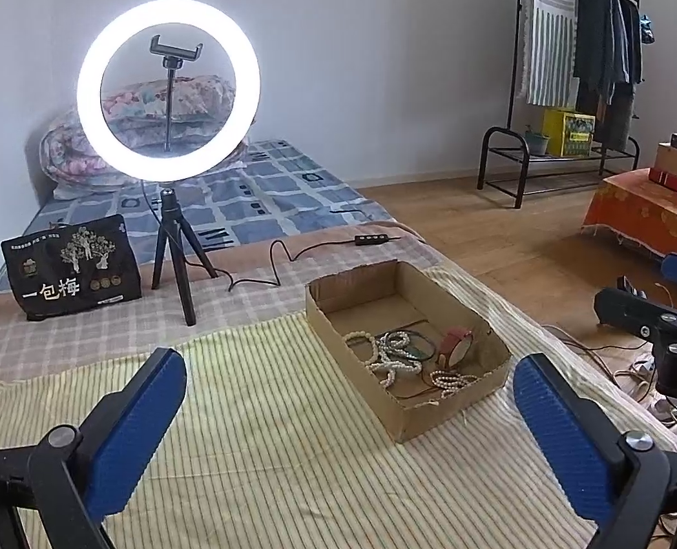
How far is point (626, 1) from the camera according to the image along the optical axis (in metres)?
1.517

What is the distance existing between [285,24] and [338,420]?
1.678 meters

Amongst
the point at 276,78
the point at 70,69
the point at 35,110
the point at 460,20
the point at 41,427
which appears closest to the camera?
the point at 41,427

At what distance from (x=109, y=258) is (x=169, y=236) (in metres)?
0.124

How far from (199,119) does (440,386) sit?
1.076 m

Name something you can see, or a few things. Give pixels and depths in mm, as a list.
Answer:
- jewelry [406,362]: 500 mm

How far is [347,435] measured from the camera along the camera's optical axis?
409 mm

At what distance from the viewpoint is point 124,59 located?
1280mm

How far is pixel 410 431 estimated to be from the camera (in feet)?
1.290

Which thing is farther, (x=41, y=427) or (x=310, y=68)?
(x=310, y=68)

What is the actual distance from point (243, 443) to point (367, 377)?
15.3 centimetres

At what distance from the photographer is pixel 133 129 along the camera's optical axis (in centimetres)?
107.1

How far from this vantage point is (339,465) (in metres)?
0.375

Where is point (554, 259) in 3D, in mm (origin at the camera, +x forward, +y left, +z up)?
(1425, -862, 48)

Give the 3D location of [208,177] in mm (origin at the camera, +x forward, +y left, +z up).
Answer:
(1235, 428, 315)

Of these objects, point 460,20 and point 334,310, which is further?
point 460,20

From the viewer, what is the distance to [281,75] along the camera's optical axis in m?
1.624

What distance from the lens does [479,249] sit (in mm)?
1488
